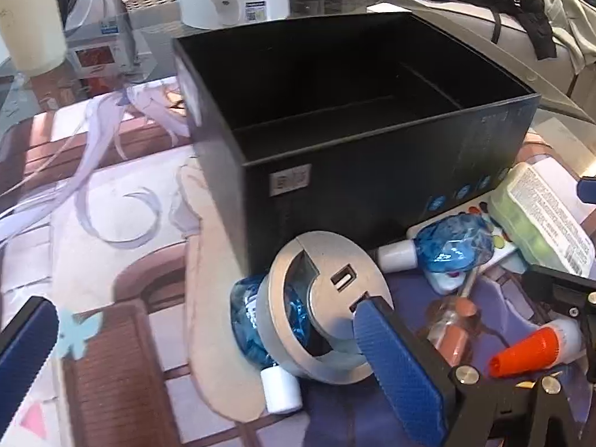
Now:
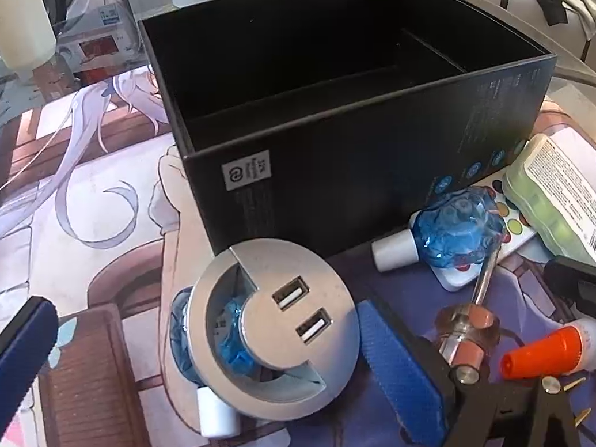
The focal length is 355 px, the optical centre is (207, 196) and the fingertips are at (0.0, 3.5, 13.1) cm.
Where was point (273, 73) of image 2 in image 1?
[288, 95]
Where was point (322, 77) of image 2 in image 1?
[330, 102]
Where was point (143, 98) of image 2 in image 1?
[160, 110]
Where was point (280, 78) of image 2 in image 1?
[293, 100]
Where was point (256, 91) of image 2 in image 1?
[271, 110]
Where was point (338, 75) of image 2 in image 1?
[344, 101]
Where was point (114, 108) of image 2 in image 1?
[131, 117]
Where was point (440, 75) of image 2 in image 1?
[440, 109]
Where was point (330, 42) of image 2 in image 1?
[339, 72]
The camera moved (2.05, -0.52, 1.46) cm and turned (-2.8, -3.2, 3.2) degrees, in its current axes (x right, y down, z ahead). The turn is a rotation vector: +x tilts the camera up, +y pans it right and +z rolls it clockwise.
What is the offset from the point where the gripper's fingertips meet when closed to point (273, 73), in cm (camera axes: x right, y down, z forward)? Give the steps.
Match in image 1: (288, 95)
Lens distortion: small
Without the rotation = (288, 95) rotated by (2.8, 3.2, -3.2) degrees = (304, 69)
Disparity in x = 304 - 273 = 31 px
Pixels from centre = 304 - 207 = 97 px
Depth = (focal length × move right - pixels from centre × move ahead) / disparity = (355 × 2.05 - 97 × 1.46) / 31 = (727.75 - 141.62) / 31 = 586.13 / 31 = 18.9 cm
Right of the camera ≈ 3.8 cm
Down from the camera ≈ -6.9 cm
Offset = (right, down, depth) - fingertips = (3.8, -6.9, 18.9) - (0.0, 3.5, 13.1) = (3.8, -10.4, 5.8) cm
Between the fingers? no
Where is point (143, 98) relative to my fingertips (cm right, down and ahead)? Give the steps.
Match in image 1: (160, 110)
Lens distortion: small
Without the rotation = (160, 110) rotated by (2.8, 3.2, -3.2) degrees = (174, 94)
Disparity in x = 174 - 143 = 31 px
Pixels from centre = 174 - 207 = -33 px
Depth = (focal length × move right - pixels from centre × move ahead) / disparity = (355 × 2.05 - (-33) × 1.46) / 31 = (727.75 - (-48.18)) / 31 = 775.93 / 31 = 25.0 cm
Right of the camera ≈ -4.7 cm
Down from the camera ≈ -7.2 cm
Offset = (right, down, depth) - fingertips = (-4.7, -7.2, 25.0) - (0.0, 3.5, 13.1) = (-4.7, -10.7, 11.9) cm
Between the fingers? no
